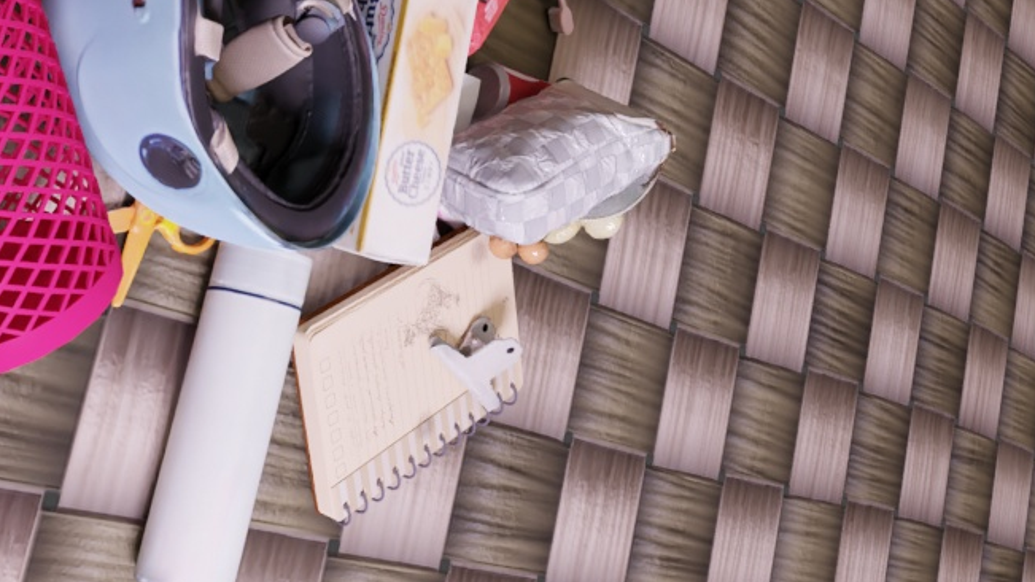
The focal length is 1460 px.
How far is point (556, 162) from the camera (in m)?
1.041
